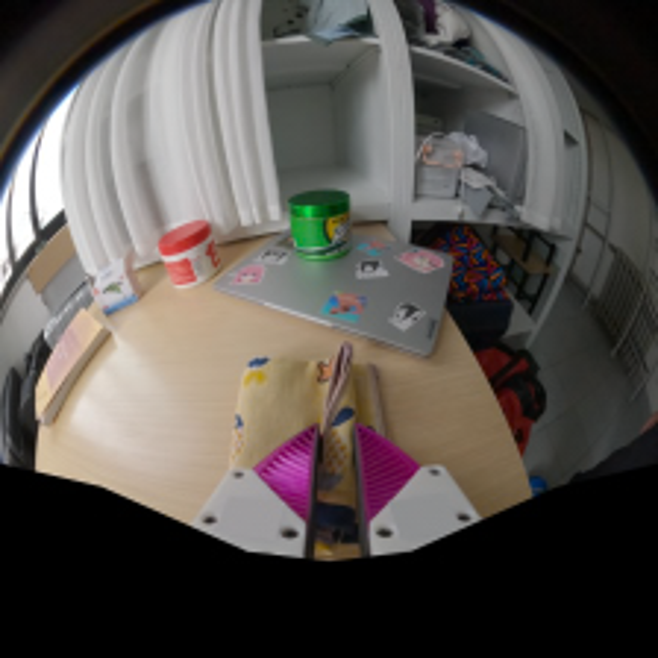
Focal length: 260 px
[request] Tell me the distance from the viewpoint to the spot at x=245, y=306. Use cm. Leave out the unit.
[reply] 33.3
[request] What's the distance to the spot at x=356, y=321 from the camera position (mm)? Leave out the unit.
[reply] 274
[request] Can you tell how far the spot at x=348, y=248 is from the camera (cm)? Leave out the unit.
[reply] 37.4
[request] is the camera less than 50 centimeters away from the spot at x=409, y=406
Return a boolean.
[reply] True
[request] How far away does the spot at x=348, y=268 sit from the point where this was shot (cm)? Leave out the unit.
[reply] 34.8
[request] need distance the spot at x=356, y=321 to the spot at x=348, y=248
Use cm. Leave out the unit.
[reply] 15.1
